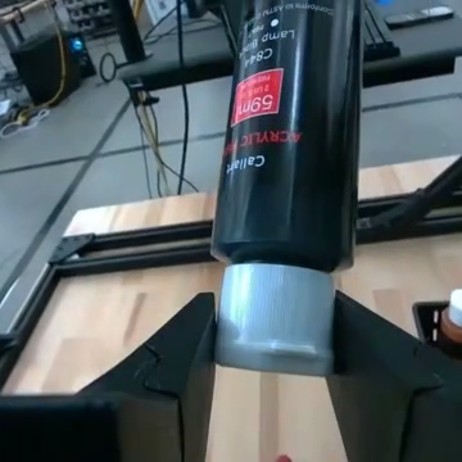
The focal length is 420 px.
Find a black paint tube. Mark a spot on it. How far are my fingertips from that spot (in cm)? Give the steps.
Where the fingertips would meet: at (269, 307), depth ≈ 11.0 cm
Black paint tube: at (288, 181), depth ≈ 9.6 cm
Ahead = object depth - fingertip depth = 9.6 - 11.0 = -1.4 cm
Right of the fingertips ≈ 0.3 cm
Down from the fingertips ≈ -3.1 cm
Straight-line distance = sqrt(ahead^2 + right^2 + down^2) = sqrt((-1.4)^2 + 0.3^2 + (-3.1)^2) = 3.4 cm
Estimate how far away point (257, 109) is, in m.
0.104
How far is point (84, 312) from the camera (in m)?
0.573
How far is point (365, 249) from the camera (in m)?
0.553
